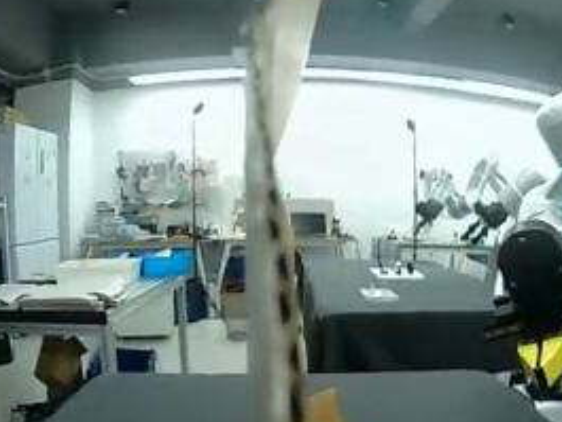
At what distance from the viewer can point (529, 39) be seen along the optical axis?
14.376 ft

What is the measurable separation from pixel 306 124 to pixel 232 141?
82.3cm

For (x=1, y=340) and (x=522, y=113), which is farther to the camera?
(x=522, y=113)

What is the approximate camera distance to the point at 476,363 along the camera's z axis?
44.67 inches

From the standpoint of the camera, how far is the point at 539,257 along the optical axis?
37.1 cm

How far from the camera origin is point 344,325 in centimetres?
112.6

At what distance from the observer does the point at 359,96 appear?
4791mm

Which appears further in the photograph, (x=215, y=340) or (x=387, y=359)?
(x=215, y=340)

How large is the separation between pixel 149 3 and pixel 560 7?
427.5 cm

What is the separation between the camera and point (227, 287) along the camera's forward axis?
4260mm

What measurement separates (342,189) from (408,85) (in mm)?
1441

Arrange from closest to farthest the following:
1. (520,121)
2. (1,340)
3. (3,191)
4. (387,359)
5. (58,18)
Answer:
(387,359), (1,340), (3,191), (58,18), (520,121)

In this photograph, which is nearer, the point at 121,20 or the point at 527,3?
the point at 527,3

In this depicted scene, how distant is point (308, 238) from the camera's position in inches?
177.09

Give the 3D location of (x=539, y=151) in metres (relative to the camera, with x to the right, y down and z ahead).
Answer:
(3.148, -0.851, 4.817)

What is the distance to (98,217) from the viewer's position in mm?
4519

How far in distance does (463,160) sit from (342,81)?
5.266 feet

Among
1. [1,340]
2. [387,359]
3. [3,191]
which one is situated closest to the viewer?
[387,359]

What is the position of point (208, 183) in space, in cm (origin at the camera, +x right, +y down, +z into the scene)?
(-77.7, -30.9, 482.5)

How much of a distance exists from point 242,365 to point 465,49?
395.3cm

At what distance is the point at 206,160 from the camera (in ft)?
15.872

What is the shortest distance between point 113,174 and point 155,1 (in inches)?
78.60

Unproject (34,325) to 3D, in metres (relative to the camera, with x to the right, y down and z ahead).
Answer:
(-0.773, 0.333, 1.216)
